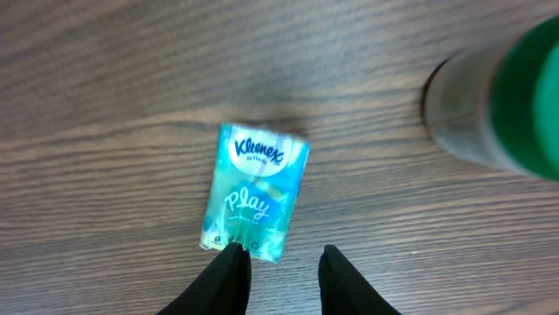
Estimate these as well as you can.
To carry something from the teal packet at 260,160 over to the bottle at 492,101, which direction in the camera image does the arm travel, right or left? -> right
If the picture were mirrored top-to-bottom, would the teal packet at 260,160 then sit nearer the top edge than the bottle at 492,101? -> yes
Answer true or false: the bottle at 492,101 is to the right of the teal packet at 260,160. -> true
